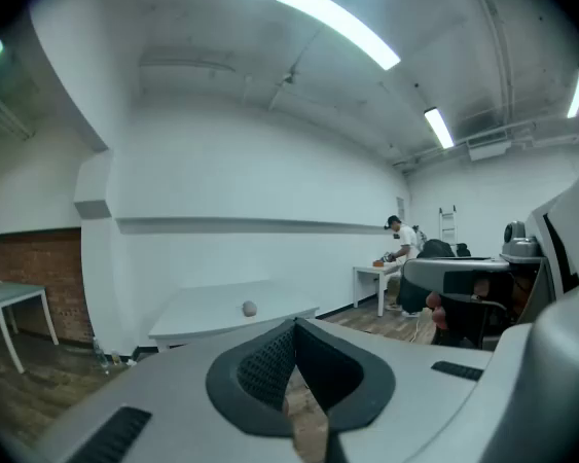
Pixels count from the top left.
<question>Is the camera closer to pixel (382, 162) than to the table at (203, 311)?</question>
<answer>no</answer>
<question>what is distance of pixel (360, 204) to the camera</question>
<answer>around 2.76m</answer>
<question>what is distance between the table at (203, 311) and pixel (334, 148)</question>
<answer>around 2.99m</answer>
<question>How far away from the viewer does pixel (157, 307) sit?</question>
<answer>around 1.33m</answer>
